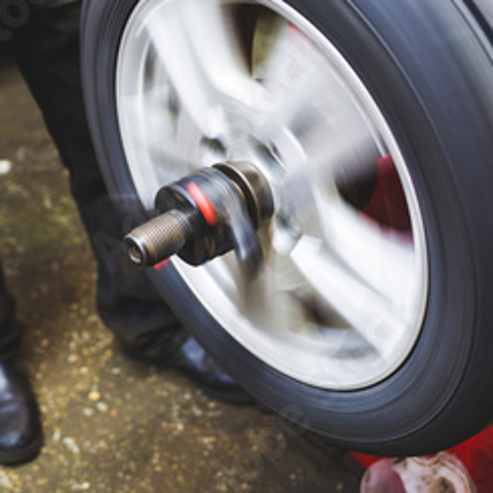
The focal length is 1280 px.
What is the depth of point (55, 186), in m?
2.561
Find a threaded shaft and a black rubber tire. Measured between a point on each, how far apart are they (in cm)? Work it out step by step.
Threaded shaft: pixel (157, 238), depth ~ 131.8 cm
Black rubber tire: pixel (439, 97), depth ~ 112.3 cm
Offset across the image ~ 29.3 cm
Depth offset = 131.8 - 112.3 = 19.5 cm
Total distance = sqrt(offset across the image**2 + depth offset**2) = sqrt(29.3**2 + 19.5**2) = 35.2 cm
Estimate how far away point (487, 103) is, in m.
1.124
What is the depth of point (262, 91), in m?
1.368
